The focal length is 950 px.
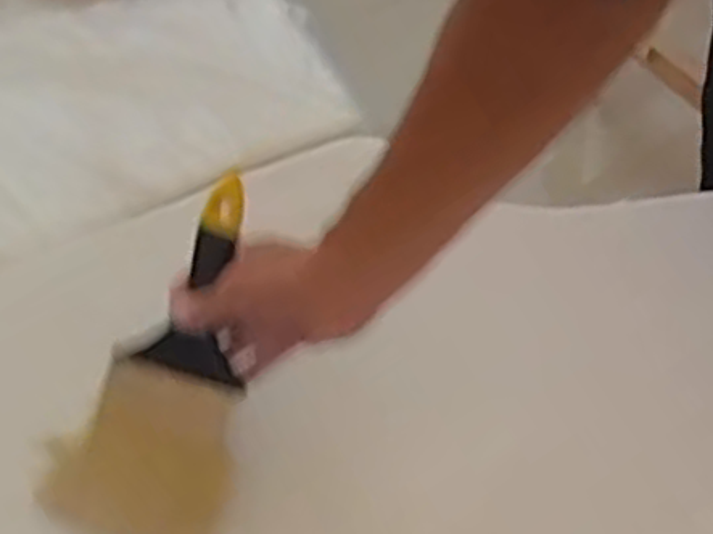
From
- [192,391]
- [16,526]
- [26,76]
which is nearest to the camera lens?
[192,391]

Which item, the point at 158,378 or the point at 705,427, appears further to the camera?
the point at 705,427

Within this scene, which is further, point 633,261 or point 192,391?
point 633,261

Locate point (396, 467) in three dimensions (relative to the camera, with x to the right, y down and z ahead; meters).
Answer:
(0.037, 0.176, 0.850)

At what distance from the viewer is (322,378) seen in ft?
2.821

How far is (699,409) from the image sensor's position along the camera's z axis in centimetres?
83.4

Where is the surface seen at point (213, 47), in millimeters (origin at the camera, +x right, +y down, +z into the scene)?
(-133, -208, 925)

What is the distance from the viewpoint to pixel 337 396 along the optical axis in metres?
0.861

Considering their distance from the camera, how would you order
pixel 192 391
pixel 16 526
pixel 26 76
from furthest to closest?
pixel 26 76 → pixel 16 526 → pixel 192 391

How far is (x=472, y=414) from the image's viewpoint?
86.4 centimetres

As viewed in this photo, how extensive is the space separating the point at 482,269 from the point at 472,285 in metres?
0.017

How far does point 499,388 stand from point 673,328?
171 millimetres

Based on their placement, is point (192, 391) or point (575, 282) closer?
point (192, 391)

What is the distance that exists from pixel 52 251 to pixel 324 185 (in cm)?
23.3

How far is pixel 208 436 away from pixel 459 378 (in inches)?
11.05

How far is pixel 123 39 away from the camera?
3.078 feet

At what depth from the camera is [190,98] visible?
87.9cm

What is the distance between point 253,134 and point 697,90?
444 millimetres

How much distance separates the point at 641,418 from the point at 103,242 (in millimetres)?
492

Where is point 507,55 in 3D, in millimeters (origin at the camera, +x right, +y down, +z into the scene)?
(75, -105, 464)

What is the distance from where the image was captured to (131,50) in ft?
3.060

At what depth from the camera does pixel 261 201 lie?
87.4 cm

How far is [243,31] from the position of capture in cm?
94.5
